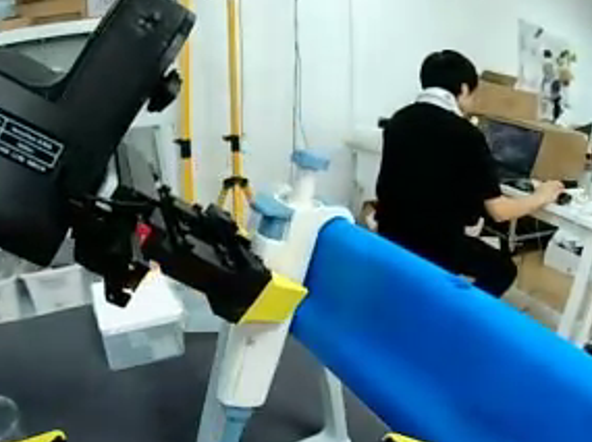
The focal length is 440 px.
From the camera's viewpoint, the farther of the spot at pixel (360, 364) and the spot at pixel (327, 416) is the spot at pixel (327, 416).
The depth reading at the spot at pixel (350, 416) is 44 centimetres.
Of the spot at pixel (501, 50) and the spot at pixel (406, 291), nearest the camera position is the spot at pixel (406, 291).
